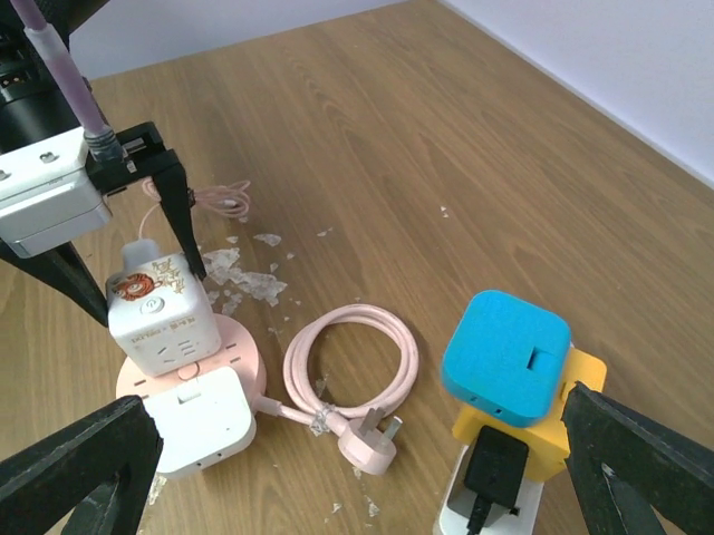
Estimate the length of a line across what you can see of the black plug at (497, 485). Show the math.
Physical span ≈ 2.5 cm
Edge pixels: (466, 477), (517, 490)
Apparent span = sqrt((517 - 466)^2 + (490 - 477)^2) = 53 px
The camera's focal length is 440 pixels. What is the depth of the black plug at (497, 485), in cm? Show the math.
Depth = focal length * physical span / apparent span = 440 * 2.5 / 53 = 20.8 cm
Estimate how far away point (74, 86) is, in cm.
17.5
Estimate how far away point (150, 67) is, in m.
0.641
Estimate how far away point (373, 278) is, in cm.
39.1
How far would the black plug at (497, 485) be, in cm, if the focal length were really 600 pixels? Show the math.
Depth = focal length * physical span / apparent span = 600 * 2.5 / 53 = 28.3 cm
